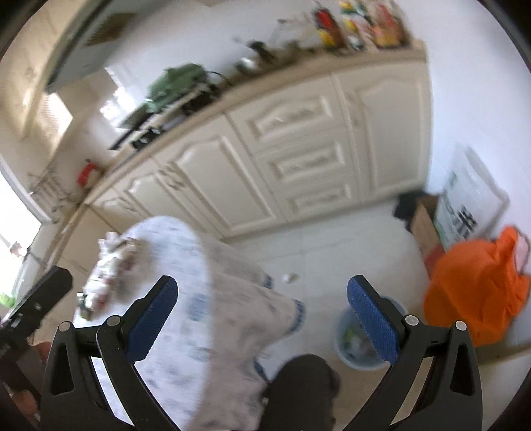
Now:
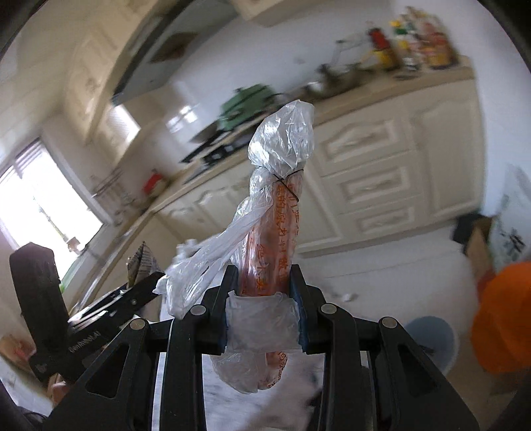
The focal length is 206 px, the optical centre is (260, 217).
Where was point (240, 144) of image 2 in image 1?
[167, 126]
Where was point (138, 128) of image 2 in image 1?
[72, 117]
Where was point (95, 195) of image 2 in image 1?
[32, 193]
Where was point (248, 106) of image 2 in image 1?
[175, 87]
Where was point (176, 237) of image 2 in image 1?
[112, 228]
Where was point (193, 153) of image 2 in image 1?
[122, 138]
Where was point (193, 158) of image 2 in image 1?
[123, 144]
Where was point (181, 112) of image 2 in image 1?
[115, 96]
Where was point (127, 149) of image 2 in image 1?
[61, 140]
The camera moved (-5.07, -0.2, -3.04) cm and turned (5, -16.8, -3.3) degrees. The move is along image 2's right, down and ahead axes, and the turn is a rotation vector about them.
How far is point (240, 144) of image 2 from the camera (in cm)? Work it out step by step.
Match in image 1: (167, 126)
Lens distortion: too large to triangulate
Depth ~ 100.2 cm
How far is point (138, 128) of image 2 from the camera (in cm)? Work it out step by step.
Match in image 1: (72, 117)
Lens distortion: too large to triangulate
Depth ~ 125.8 cm
